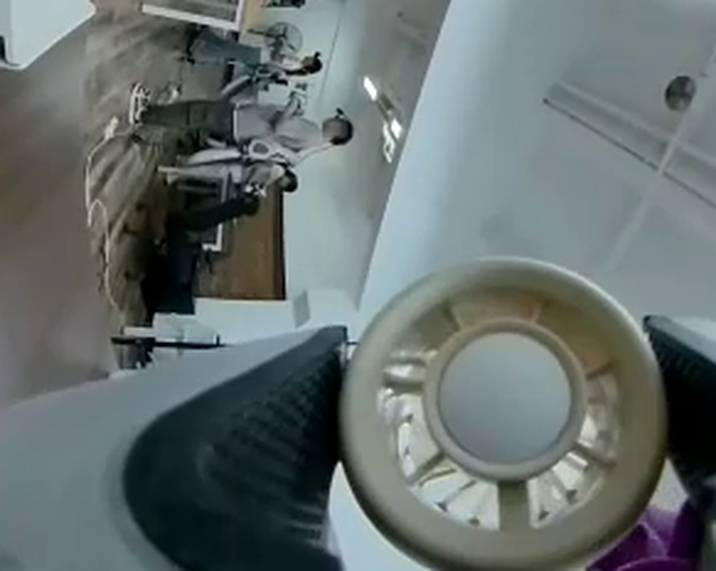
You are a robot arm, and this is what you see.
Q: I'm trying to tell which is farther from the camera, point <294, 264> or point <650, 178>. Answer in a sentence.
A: It would be point <294, 264>.
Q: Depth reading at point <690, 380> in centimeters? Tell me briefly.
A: Roughly 7 cm from the viewpoint.
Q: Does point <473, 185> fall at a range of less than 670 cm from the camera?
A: yes
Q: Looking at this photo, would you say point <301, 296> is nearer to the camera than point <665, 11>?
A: no
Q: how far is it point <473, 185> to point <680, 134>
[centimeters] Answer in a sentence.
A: It comes to 198 cm.
